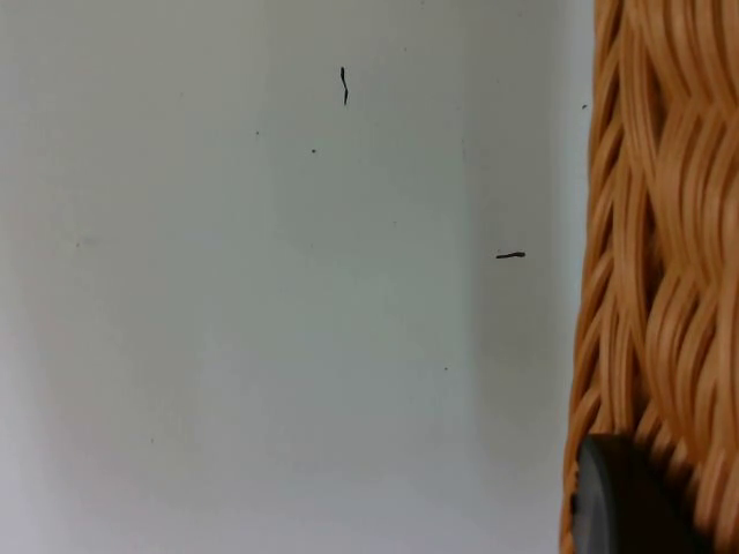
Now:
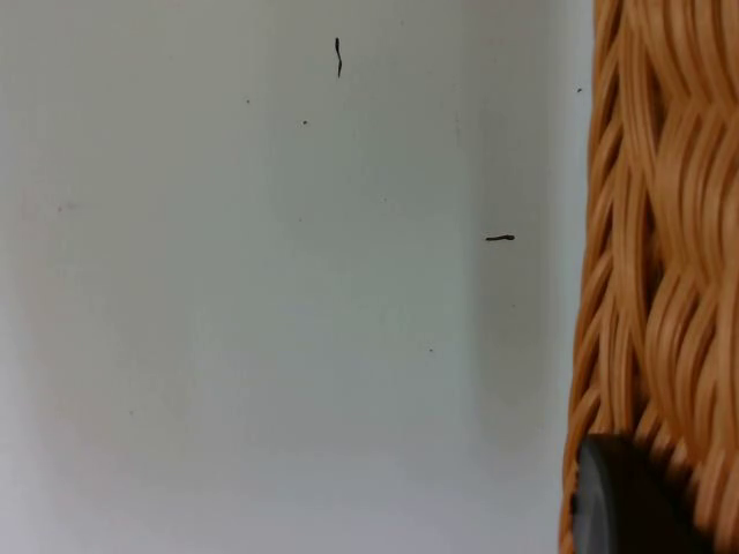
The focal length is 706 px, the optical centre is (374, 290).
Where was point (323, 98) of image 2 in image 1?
[329, 125]
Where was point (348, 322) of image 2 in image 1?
[360, 343]
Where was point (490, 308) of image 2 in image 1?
[500, 325]
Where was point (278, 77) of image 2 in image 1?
[285, 107]
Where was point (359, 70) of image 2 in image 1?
[364, 97]
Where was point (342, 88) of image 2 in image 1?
[347, 114]
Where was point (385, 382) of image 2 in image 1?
[398, 402]
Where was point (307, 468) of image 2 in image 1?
[324, 489]
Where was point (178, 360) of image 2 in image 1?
[194, 386]
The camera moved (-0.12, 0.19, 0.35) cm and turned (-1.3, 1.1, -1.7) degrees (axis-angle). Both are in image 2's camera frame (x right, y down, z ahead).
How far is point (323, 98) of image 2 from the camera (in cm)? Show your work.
Same point in image 1: (329, 125)
Lens distortion: small
Corrected for the turn = (329, 125) rotated by (1.3, -1.1, 1.7) degrees = (320, 106)
Disparity in y = 106 - 98 = 8 px, too small to triangulate
Estimated depth ≈ 26.0 cm
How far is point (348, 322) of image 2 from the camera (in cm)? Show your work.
Same point in image 1: (360, 343)
Lens distortion: small
Corrected for the turn = (360, 343) rotated by (1.3, -1.1, 1.7) degrees = (345, 326)
Disparity in y = 326 - 322 = 4 px, too small to triangulate
Estimated depth ≈ 28.1 cm
